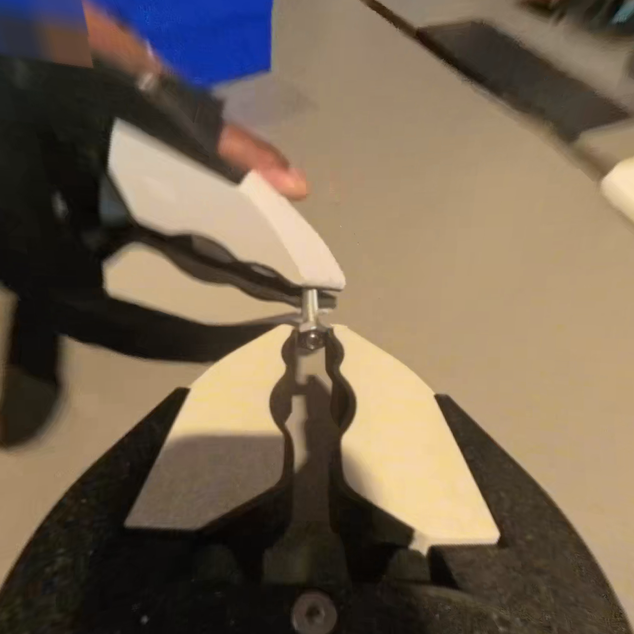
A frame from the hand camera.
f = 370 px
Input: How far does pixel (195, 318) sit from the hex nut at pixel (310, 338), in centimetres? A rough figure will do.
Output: Somewhere around 5 cm.
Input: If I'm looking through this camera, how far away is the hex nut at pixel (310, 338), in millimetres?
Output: 139 mm from the camera.
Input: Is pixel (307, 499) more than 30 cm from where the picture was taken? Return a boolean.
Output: false
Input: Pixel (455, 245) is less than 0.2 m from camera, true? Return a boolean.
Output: false
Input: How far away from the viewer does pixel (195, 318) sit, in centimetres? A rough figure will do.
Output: It's about 16 cm away.
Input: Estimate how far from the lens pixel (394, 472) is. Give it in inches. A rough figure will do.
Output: It's about 3 in away.
